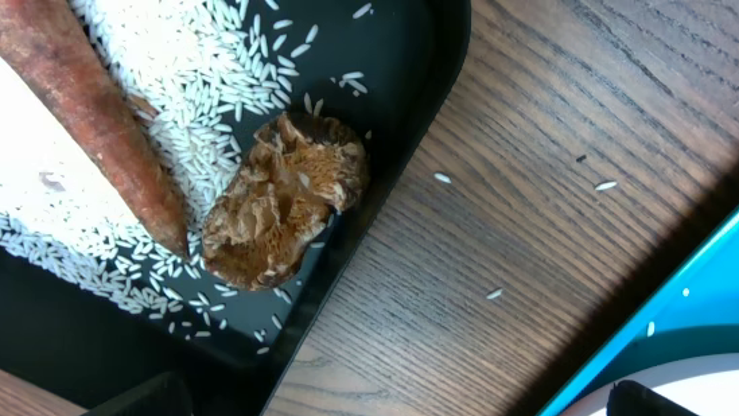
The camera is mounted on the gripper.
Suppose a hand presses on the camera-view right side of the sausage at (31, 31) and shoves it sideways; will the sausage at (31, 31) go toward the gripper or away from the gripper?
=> away from the gripper
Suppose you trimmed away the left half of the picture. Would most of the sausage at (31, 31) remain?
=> no
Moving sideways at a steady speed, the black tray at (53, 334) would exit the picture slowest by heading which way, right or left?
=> right
